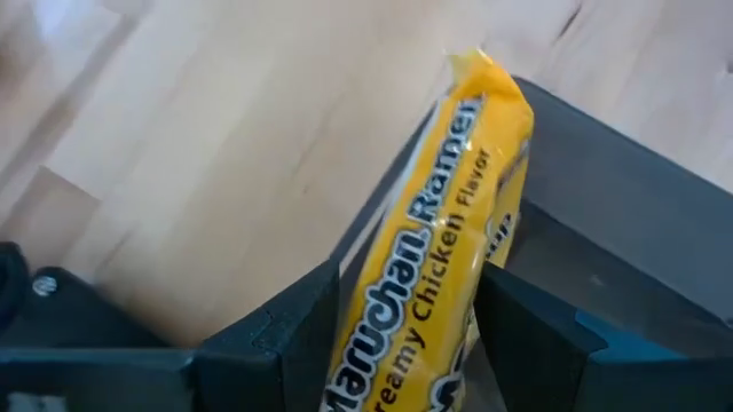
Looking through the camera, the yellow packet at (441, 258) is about 8.7 centimeters away.
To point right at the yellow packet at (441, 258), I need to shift 0.7 centimeters to the right and 1.5 centimeters up.
